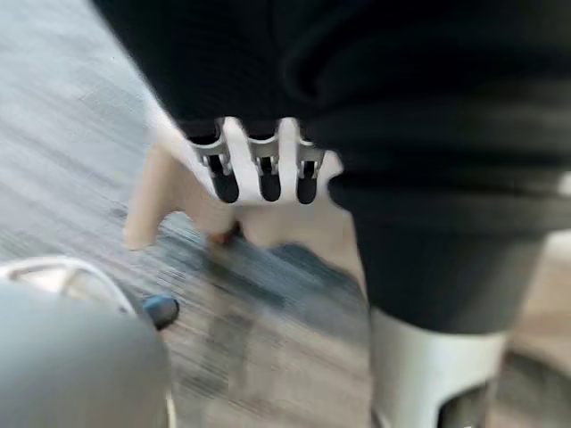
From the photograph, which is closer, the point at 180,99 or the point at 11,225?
the point at 180,99

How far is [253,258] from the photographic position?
2.003ft

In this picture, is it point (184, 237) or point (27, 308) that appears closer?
point (27, 308)

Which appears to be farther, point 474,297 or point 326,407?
point 326,407

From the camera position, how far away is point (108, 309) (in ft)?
0.59

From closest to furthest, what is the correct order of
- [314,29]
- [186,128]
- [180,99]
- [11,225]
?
1. [314,29]
2. [180,99]
3. [186,128]
4. [11,225]

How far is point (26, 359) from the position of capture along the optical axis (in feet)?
0.39

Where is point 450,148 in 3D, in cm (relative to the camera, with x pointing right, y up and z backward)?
(3.1, 1.4, -5.3)

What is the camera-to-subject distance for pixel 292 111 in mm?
79

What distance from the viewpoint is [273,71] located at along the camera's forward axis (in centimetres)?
6.6

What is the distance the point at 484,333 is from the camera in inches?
2.69

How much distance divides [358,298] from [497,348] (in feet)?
1.99

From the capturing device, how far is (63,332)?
0.457 feet

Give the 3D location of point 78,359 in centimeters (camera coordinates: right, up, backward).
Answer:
(-10.8, -6.9, -13.6)

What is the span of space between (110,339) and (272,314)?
1.484ft

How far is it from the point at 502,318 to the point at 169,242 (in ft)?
1.98

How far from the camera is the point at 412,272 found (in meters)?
0.07

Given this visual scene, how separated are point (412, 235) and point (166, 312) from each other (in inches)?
21.43

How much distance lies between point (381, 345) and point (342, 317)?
58.3 centimetres

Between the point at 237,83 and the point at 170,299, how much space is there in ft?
1.79

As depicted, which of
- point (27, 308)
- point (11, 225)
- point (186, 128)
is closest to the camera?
point (186, 128)

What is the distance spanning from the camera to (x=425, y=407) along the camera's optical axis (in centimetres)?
7.4

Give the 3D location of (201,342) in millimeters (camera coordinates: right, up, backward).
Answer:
(-183, -240, -539)
